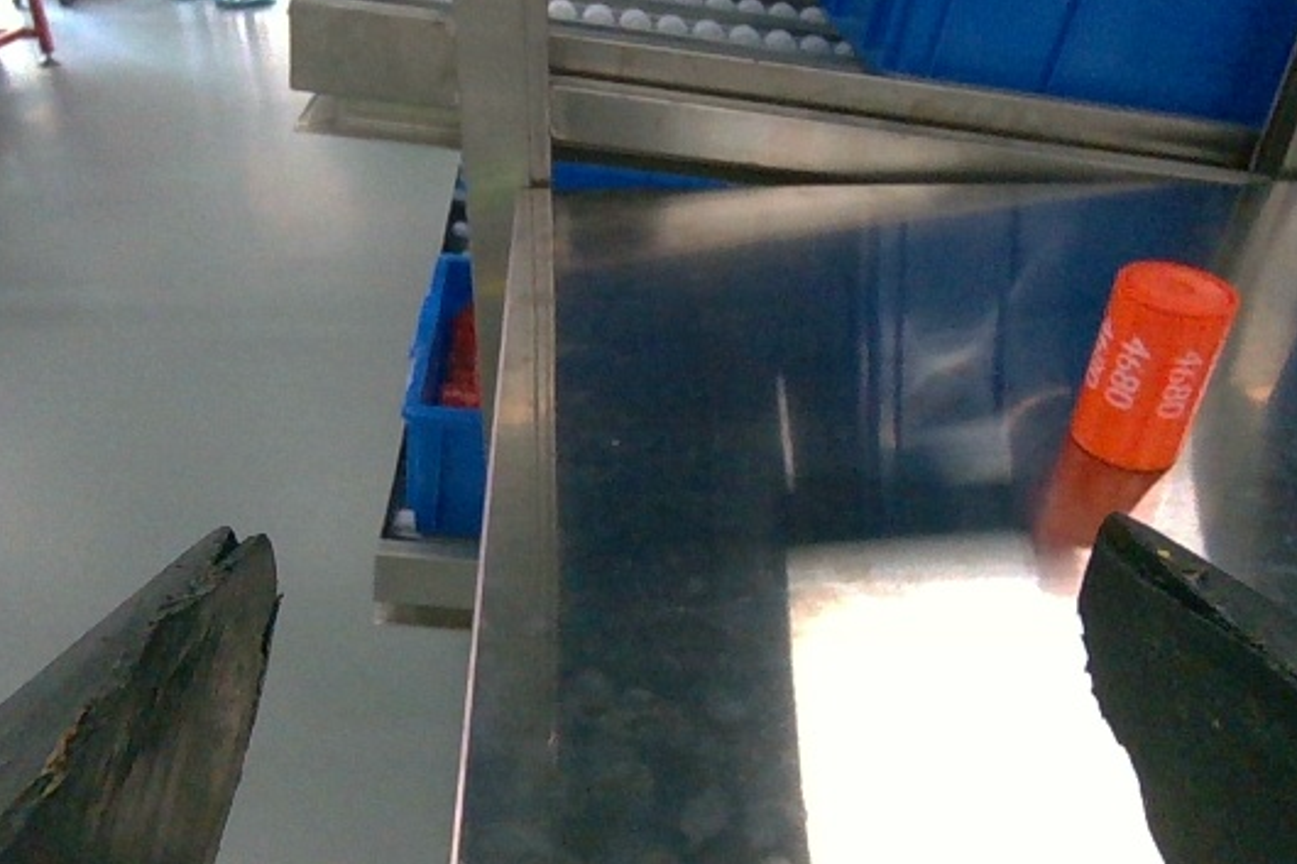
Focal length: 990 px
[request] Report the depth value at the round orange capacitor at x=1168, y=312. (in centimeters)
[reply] 40.1 centimeters
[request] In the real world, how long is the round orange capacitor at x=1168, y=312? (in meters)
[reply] 0.093 meters
